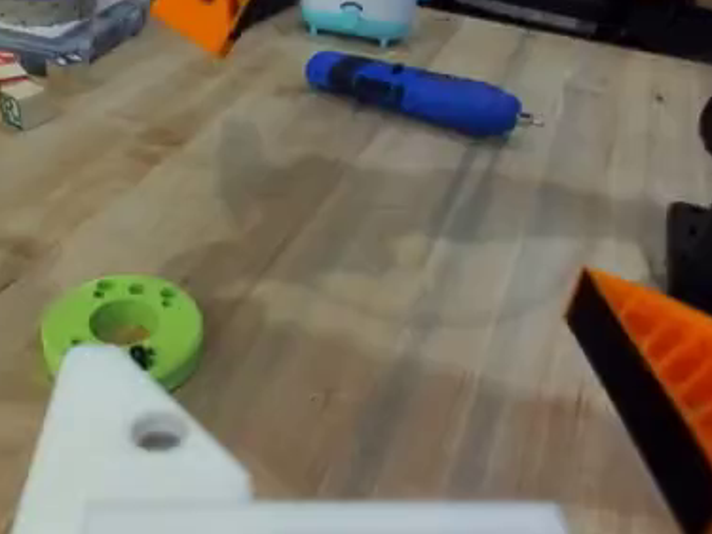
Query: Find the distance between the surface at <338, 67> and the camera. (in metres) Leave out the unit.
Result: 0.674
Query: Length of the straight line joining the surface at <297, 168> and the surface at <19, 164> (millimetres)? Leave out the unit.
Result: 223
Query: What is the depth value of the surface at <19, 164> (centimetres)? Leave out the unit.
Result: 51.4
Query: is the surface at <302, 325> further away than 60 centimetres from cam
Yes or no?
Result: No.
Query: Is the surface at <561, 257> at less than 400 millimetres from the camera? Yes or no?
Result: No.
